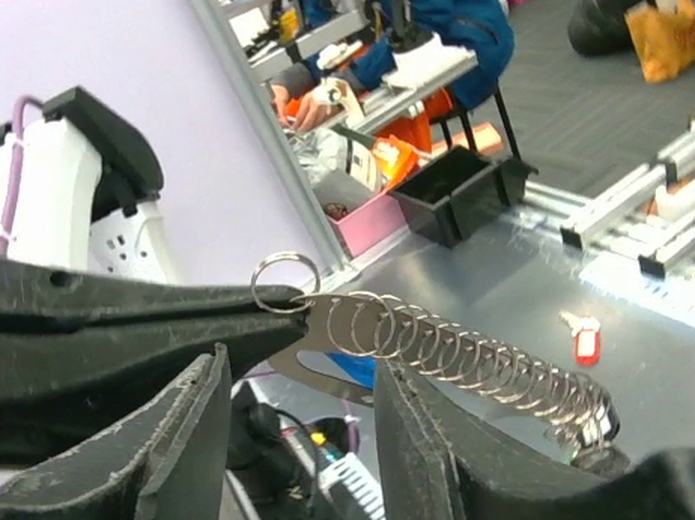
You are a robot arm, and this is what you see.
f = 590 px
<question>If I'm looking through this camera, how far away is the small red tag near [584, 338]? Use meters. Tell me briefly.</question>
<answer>The distance between the lens and the small red tag near [584, 338] is 0.611 metres.</answer>
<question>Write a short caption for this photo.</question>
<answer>A metal coil stretches across a robot gripper above a grey work surface in a busy workshop.</answer>
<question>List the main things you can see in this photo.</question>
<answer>Dark gripper fingers, a metal spring-like coil with a ring, a red key tag, a black bin, a pink bin, a grey tabletop, and a person in blue in the background.</answer>
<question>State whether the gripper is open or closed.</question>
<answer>It looks open.</answer>
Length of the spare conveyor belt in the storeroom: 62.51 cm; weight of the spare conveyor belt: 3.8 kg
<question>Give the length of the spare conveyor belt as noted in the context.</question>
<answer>62.51 cm</answer>
